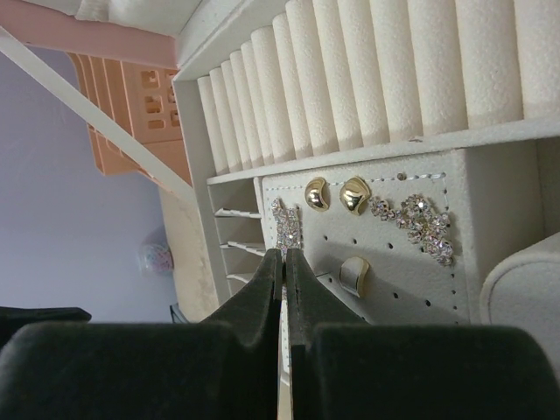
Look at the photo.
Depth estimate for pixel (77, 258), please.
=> Around 64.2 cm.
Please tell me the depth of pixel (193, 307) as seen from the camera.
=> Around 63.3 cm.
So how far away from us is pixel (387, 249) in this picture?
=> Around 11.9 cm.
